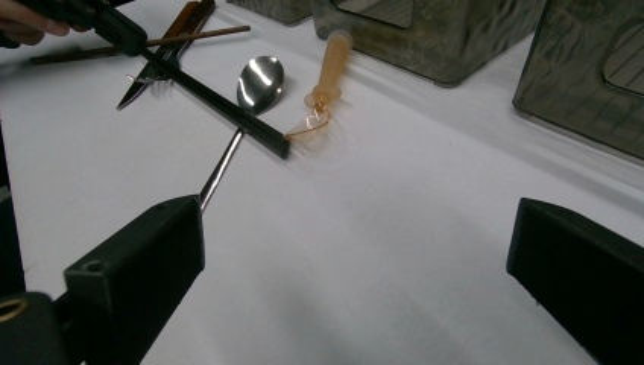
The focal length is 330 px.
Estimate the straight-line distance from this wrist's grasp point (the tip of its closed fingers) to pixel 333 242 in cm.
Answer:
5.0

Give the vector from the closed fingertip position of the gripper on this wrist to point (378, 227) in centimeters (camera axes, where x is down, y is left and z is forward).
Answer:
(1.5, -1.9, 4.6)

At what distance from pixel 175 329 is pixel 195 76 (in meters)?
0.223

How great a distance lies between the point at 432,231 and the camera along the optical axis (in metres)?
0.152

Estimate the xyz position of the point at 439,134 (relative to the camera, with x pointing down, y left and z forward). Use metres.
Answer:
(-0.028, -0.069, 0.193)

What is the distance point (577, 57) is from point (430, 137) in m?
0.077

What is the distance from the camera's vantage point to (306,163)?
195 millimetres

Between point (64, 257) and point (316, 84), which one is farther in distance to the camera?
point (316, 84)

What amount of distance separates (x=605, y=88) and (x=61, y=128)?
1.213 ft

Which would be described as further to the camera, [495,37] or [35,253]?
[495,37]

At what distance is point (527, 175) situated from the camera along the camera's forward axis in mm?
164

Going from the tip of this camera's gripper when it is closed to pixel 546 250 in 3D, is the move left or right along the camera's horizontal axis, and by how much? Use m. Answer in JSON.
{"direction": "right", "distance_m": 0.045}

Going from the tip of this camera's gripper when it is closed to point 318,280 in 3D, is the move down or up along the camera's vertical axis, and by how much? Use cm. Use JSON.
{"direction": "down", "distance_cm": 3.7}

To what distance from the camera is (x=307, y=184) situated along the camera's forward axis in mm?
184

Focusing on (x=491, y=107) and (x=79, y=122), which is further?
(x=79, y=122)

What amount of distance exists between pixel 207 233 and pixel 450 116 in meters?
0.157

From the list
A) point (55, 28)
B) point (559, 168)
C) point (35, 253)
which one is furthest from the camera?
point (55, 28)

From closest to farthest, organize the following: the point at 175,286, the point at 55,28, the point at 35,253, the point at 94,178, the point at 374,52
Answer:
the point at 175,286, the point at 35,253, the point at 94,178, the point at 374,52, the point at 55,28

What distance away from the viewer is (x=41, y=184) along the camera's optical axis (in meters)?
0.225

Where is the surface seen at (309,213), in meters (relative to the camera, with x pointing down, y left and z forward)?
(0.016, 0.006, 0.170)

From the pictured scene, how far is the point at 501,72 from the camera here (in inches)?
8.81

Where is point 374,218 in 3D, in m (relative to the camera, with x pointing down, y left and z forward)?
(0.017, -0.026, 0.162)

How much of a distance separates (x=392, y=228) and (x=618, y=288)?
97mm

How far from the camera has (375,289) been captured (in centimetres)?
13.8

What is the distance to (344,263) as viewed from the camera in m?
0.148

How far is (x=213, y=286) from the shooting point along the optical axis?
5.96 inches

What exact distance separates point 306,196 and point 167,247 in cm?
11.0
